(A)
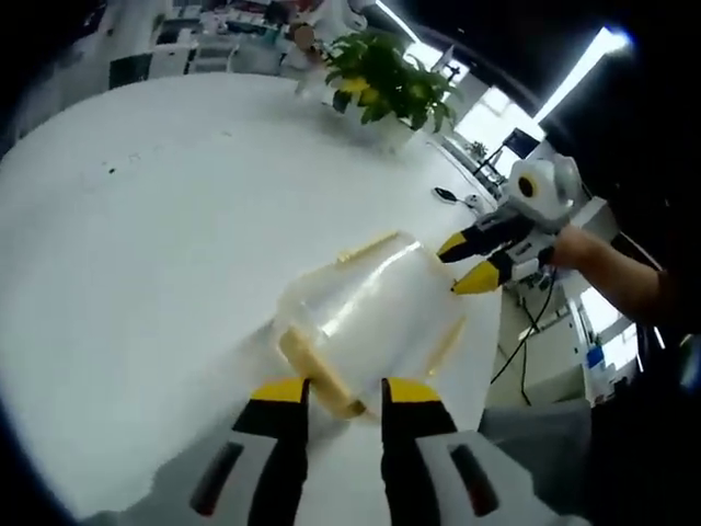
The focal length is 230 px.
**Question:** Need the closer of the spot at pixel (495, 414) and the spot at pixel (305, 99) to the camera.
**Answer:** the spot at pixel (495, 414)

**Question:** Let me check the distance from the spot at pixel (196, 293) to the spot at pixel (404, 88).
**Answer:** 571 mm

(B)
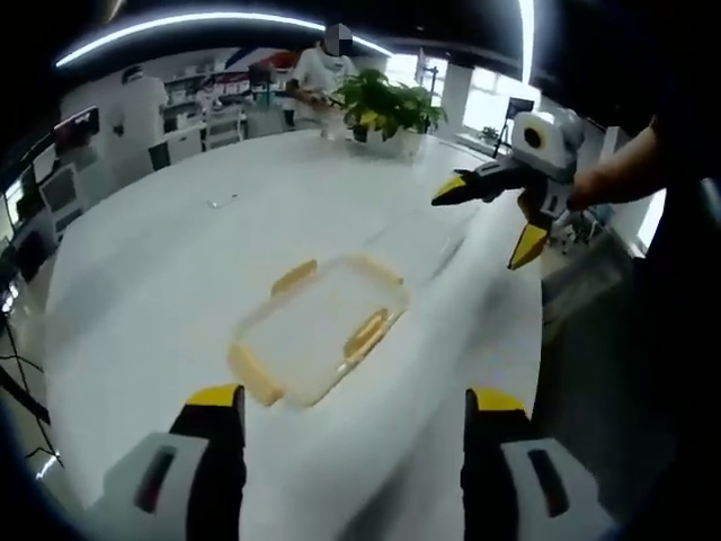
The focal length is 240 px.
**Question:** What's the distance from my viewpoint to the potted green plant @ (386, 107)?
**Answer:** 627 mm

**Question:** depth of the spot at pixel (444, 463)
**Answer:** 142 mm

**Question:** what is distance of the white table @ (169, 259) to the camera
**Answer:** 272 mm

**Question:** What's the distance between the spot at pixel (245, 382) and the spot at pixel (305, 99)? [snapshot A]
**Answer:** 818 mm

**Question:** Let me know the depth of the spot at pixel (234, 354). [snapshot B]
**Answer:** 189 mm

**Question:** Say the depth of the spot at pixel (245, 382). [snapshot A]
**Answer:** 152 mm

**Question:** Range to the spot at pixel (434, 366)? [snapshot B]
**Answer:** 211 mm

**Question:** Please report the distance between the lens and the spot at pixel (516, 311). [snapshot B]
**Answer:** 280 mm

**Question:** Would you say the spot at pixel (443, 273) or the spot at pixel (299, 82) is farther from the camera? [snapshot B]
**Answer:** the spot at pixel (299, 82)

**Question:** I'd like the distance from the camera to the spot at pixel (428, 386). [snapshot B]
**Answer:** 196 mm

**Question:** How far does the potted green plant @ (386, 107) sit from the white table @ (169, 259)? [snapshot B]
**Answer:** 741 mm

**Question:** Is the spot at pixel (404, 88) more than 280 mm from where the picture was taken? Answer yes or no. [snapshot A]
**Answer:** yes

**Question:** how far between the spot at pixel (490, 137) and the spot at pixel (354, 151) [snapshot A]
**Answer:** 5548 mm

